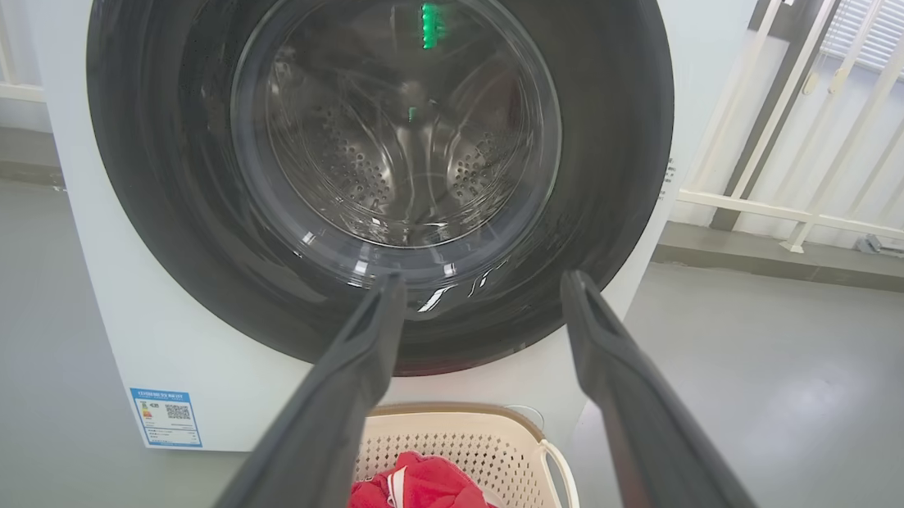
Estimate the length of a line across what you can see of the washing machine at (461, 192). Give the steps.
True span ~ 58.0 cm
Edge pixels: (69, 192), (674, 192)
Apparent span = 674 - 69 = 605 px
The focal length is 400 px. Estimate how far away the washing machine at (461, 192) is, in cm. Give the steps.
Depth = focal length * true span / apparent span = 400 * 58.0 / 605 = 38.3 cm
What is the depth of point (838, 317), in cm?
122.0
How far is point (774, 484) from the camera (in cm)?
62.8
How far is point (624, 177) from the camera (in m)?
0.36
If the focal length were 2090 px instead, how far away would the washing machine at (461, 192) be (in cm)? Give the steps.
Depth = focal length * true span / apparent span = 2090 * 58.0 / 605 = 200.4 cm
